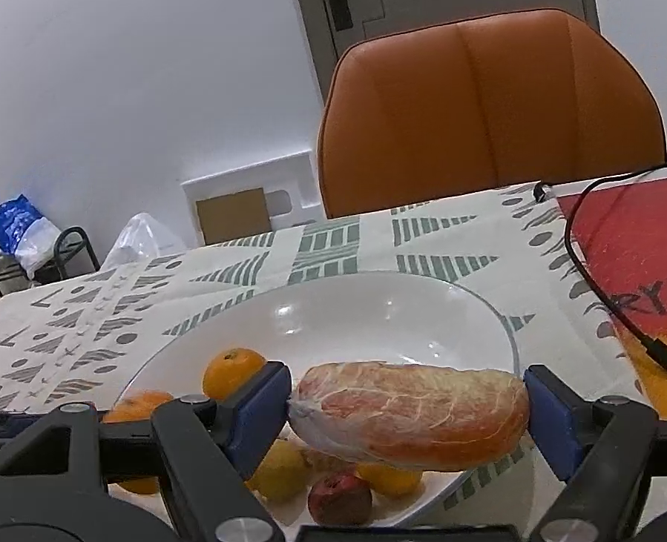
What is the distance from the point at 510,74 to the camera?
719mm

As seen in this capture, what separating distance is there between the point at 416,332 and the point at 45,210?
2.03 m

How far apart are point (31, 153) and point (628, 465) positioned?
2.19 metres

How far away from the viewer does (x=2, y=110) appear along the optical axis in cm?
177.7

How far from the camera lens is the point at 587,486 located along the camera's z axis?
0.211ft

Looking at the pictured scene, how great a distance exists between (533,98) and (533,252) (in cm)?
43.6

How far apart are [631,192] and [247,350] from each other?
13.88 inches

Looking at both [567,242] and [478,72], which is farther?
[478,72]

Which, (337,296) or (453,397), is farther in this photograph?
(337,296)

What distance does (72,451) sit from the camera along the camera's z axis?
0.249ft

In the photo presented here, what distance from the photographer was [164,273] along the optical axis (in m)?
0.54

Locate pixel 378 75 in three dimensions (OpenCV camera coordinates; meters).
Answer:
(0.058, -0.265, 0.720)

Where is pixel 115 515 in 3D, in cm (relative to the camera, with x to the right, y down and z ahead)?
(-2.8, 3.0, 6.0)

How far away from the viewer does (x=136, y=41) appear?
1.63m

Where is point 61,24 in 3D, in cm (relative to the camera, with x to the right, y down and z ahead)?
(-97.2, -82.3, 162.1)

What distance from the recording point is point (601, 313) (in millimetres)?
267

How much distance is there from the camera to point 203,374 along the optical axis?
31.6 cm

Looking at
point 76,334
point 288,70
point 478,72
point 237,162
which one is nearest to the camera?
point 76,334

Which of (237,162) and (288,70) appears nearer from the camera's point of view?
(288,70)

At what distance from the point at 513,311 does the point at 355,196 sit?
0.41 meters

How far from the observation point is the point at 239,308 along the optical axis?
13.42 inches

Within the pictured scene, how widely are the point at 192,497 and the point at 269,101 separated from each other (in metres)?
1.72

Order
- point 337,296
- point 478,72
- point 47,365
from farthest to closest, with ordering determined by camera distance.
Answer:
point 478,72
point 47,365
point 337,296
